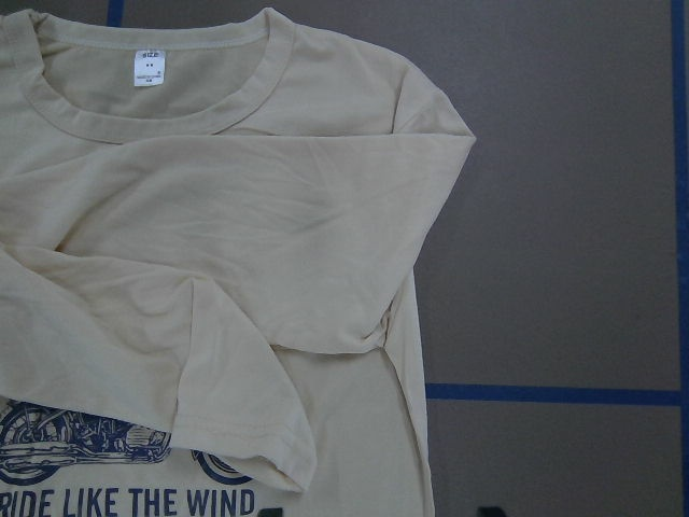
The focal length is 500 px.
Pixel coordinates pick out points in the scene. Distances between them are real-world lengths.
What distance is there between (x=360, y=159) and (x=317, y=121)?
40 millimetres

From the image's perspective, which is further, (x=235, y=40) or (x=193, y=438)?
(x=235, y=40)

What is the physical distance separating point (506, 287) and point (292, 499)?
193mm

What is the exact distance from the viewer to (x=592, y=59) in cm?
35.5

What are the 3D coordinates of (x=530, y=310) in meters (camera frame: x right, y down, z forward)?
(0.123, 0.033, 0.332)

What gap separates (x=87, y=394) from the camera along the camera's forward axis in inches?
12.07

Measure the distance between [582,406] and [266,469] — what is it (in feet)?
0.679

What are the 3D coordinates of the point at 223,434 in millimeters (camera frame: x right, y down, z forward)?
(-75, 107, 310)

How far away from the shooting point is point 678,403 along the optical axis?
32.9 cm

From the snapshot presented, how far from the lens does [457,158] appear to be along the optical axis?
0.342m

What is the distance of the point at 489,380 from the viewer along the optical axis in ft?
1.068

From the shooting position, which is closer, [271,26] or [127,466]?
[127,466]

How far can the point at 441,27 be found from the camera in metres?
0.353

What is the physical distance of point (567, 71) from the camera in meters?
0.353

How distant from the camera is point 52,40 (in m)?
0.341

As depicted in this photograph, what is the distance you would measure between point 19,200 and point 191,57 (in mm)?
148

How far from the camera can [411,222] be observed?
335 millimetres

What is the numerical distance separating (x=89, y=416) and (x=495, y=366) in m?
0.259

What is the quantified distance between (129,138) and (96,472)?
213 millimetres

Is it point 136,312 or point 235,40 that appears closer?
point 136,312

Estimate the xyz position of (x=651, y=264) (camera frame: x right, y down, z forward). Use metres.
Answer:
(0.208, 0.002, 0.339)
